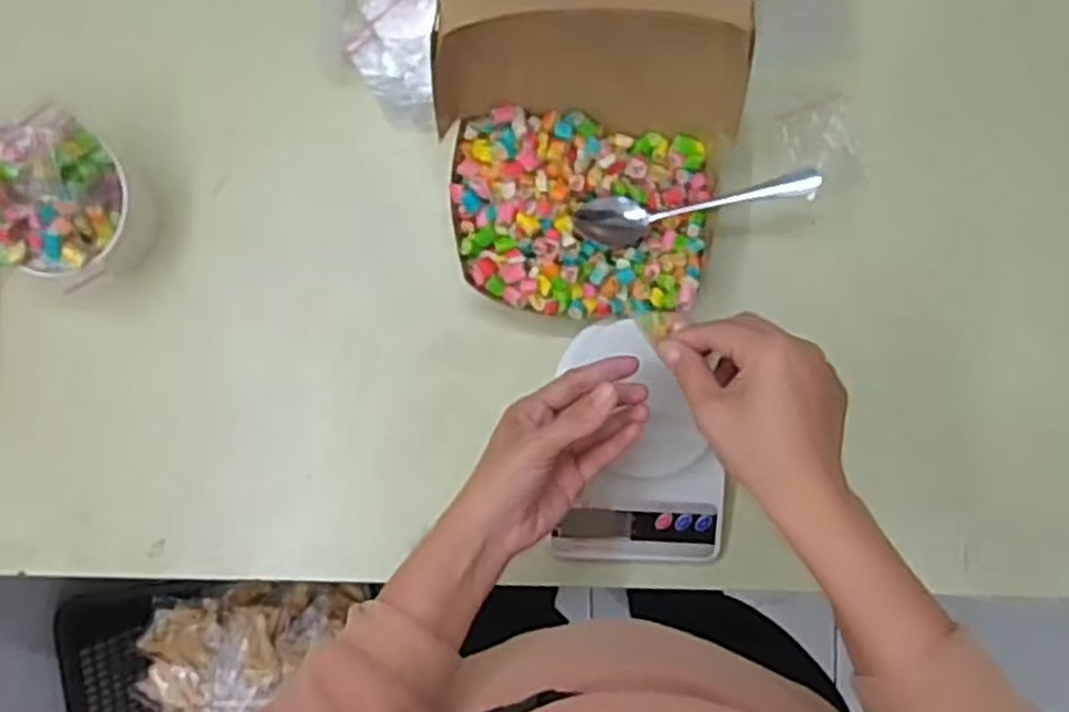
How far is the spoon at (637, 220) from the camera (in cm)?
58.9
